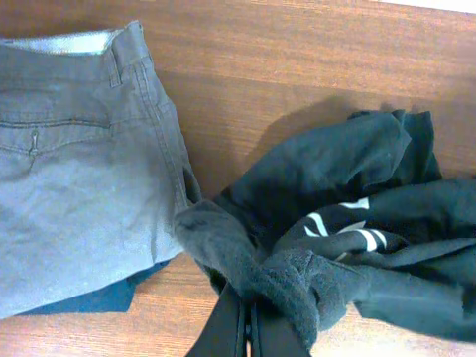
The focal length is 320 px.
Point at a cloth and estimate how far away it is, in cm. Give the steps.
Position in the image: (340, 228)
Opposite edges: (371, 112), (371, 317)
Apparent span = 317 - 112 = 205 px
Real span ~ 24.2 cm
Depth = focal length * real span / apparent span = 320 * 24.2 / 205 = 37.8 cm
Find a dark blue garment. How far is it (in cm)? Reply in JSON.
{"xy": [108, 298], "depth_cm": 32.0}
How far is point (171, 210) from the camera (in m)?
0.31
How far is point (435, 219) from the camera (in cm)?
38.7
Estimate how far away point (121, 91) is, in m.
0.33
